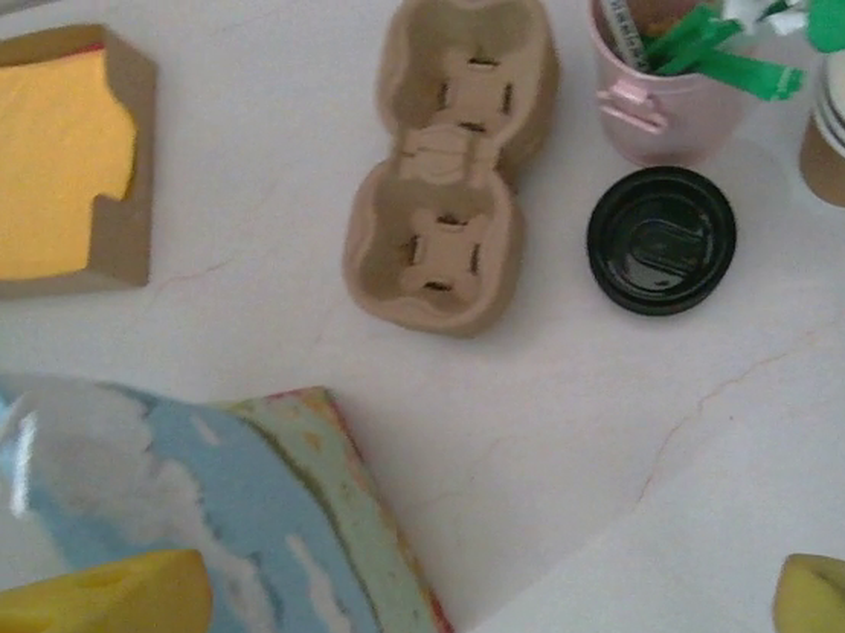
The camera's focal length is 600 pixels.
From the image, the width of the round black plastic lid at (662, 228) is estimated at 3.5 in.
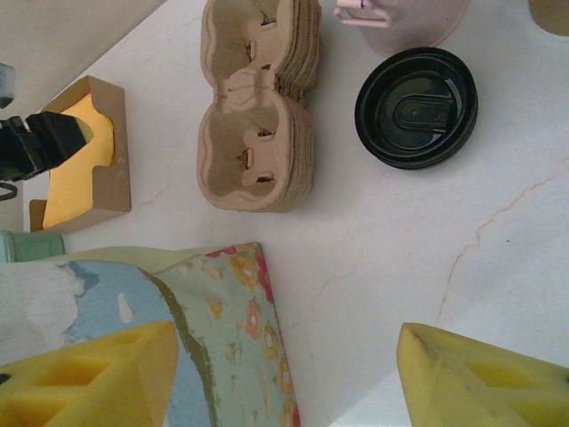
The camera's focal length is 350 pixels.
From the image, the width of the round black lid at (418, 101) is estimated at 3.5 in.
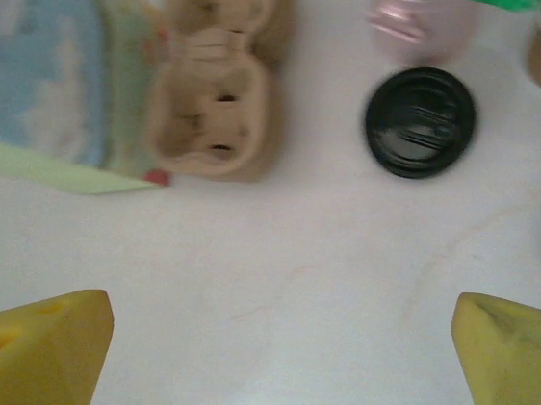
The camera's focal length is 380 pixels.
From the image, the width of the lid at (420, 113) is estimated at 3.5 in.
